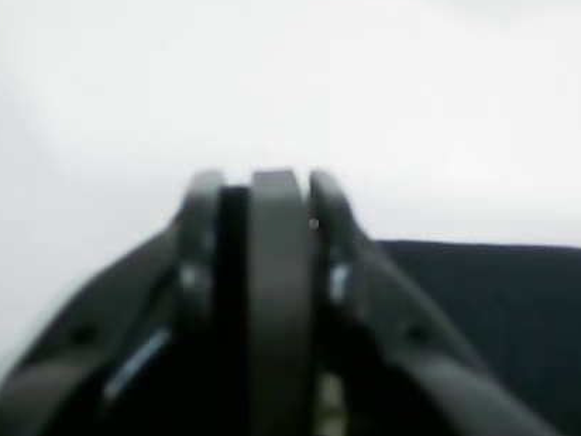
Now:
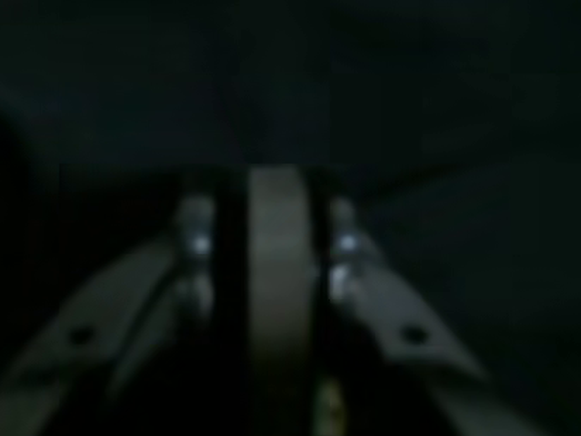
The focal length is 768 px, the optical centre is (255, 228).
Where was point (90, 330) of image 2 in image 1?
on the gripper
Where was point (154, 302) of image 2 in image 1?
on the gripper
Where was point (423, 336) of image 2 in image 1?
on the gripper
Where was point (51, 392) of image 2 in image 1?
on the gripper
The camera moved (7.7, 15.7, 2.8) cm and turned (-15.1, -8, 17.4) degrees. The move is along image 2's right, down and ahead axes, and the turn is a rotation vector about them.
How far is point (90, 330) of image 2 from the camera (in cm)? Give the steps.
In image 1: it moves with the camera, so can't triangulate
Estimated depth ≈ 8.8 cm
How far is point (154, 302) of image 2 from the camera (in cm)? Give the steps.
In image 1: it moves with the camera, so can't triangulate
Estimated depth ≈ 9.5 cm
